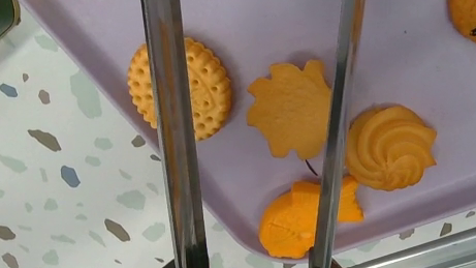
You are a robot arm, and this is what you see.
Which way, leftward or rightward in the camera's view, must the leaf-shaped cookie at <293, 107> be slid to knock into the round cookie at <205, 88>?
=> Leftward.
If the camera pans right, does the swirl cookie at <392, 146> leave the frame later or earlier than whatever is at the centre right now?
=> Later.
Reading this photo left to right like a line of text, which comes first, the round cookie at <205, 88> or the leaf-shaped cookie at <293, 107>?
=> The round cookie.
